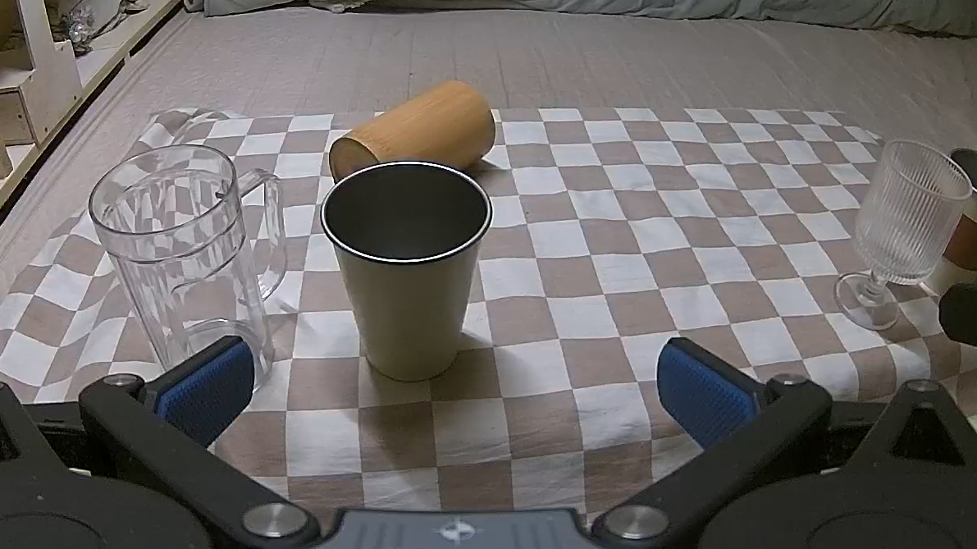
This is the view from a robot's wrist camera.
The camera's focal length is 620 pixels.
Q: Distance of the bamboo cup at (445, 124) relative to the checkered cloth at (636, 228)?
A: 16.6 cm
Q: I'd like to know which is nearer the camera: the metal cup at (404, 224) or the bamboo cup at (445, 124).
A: The metal cup
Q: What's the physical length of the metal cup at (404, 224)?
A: 11.5 cm
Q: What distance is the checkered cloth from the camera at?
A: 45.6 cm
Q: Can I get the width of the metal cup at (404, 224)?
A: 6.9 cm
